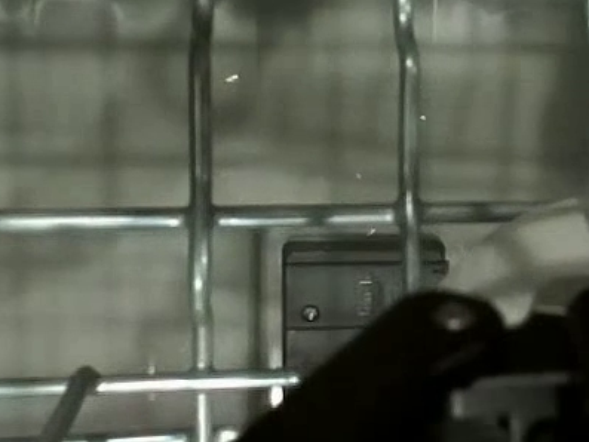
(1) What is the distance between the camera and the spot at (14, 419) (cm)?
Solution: 68.1 cm.
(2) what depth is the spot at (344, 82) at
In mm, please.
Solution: 661 mm.
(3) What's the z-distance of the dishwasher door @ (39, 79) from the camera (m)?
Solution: 0.659 m.
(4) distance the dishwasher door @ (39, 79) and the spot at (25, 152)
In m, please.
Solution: 0.042 m.
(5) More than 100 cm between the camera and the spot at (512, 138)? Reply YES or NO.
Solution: NO.
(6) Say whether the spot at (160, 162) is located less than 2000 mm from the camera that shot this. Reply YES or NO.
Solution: YES.
